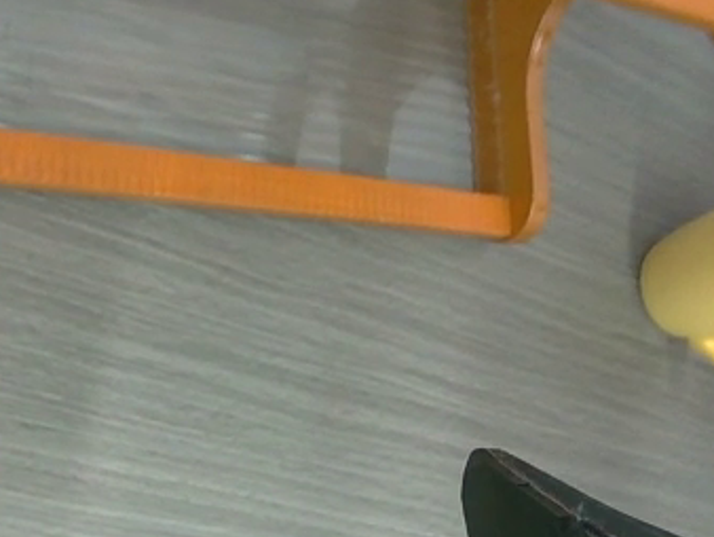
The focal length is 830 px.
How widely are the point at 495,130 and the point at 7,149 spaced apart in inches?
9.56

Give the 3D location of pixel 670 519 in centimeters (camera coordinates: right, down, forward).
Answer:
(17.5, 14.2, 48.0)

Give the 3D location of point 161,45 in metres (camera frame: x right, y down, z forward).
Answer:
(-0.086, -0.097, 0.367)

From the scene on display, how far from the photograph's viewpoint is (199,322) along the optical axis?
0.351m

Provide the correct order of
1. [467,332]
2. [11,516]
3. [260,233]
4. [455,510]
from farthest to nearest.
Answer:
[467,332] → [455,510] → [260,233] → [11,516]

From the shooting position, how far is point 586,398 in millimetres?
463

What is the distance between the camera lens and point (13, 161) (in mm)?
301

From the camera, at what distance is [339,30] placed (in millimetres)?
420

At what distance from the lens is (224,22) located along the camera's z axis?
386 mm

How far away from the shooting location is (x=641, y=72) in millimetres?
539

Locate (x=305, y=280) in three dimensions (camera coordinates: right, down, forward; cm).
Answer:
(-2.4, 0.6, 38.3)

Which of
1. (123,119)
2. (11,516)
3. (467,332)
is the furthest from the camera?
(467,332)

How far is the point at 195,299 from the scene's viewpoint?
0.352m

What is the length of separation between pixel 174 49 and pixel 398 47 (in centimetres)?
12.2

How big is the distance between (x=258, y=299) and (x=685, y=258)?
242 millimetres

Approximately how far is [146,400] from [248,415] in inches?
1.83

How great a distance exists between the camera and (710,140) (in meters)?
0.562

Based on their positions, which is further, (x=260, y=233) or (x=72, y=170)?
(x=260, y=233)

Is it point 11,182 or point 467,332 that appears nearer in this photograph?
point 11,182

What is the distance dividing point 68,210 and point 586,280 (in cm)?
28.7

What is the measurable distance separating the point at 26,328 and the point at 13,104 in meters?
0.091

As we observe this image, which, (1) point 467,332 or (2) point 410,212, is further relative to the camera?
(1) point 467,332

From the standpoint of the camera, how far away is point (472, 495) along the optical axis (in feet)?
0.478
